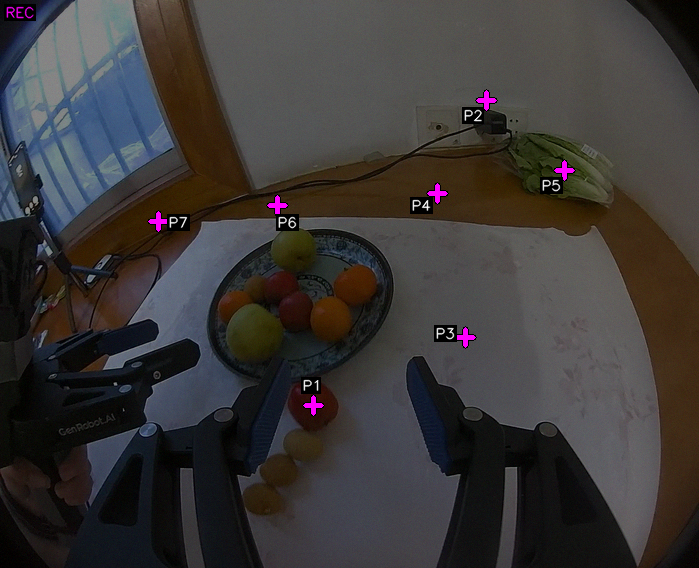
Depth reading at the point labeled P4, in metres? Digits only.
0.356
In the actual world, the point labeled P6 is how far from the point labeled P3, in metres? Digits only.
0.347
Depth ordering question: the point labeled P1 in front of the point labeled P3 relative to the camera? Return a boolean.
True
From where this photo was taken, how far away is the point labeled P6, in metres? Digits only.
0.410
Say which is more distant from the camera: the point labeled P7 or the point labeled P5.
point labeled P7
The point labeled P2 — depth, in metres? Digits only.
0.386
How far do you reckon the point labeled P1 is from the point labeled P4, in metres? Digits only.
0.326
